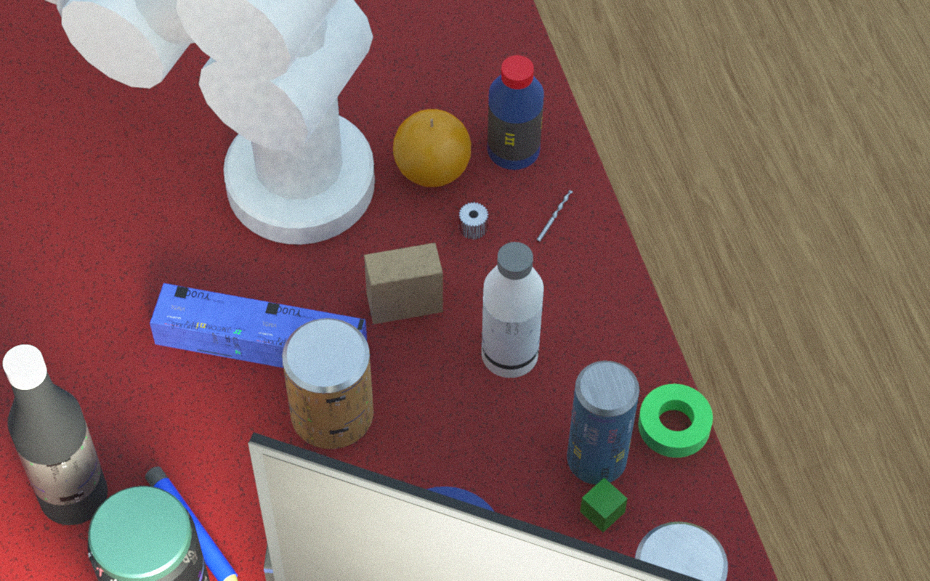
What distance separates the jar @ (144, 538) from the camera in meters? Digits only.
Answer: 1.46
Can you tell how far the box @ (404, 283) is from the camera in meters? Digits only.
Answer: 1.68
depth of the bottle @ (515, 115)
(in meters) Digits only.
Answer: 1.75
Which one's nearer, the point at (103, 545) or the point at (856, 322)?
Answer: point at (103, 545)
Distance, the jar @ (144, 538) to the block @ (603, 505) in meters? Digits only.
Answer: 0.40
For the log: distance between the bottle @ (515, 115) and the point at (580, 511) in meters? Digits only.
Answer: 0.38
The point at (735, 463) and the point at (176, 531): which of them is farther from the lens?
Answer: point at (735, 463)
What's the z-distance of the block @ (603, 505) from the camera in meters? Digits only.
Answer: 1.61
